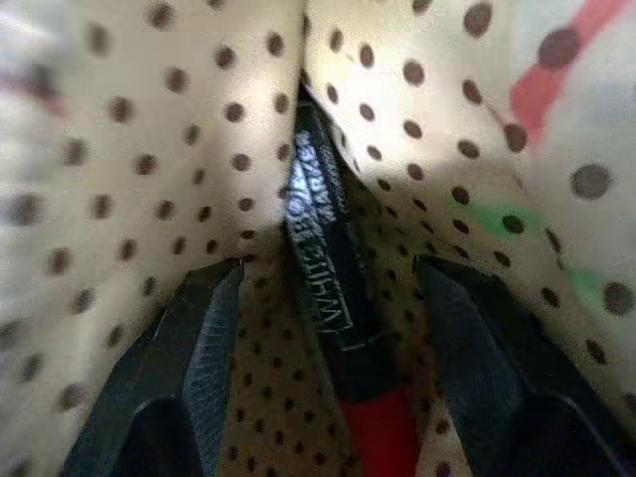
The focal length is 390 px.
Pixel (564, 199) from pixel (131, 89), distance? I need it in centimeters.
About 7.0 centimeters

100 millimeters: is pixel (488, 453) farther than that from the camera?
No

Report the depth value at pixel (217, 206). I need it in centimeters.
About 9.2 centimeters

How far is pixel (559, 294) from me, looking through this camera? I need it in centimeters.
About 7.0 centimeters

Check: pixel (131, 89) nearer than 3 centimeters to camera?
No

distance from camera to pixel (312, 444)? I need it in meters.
About 0.129 meters

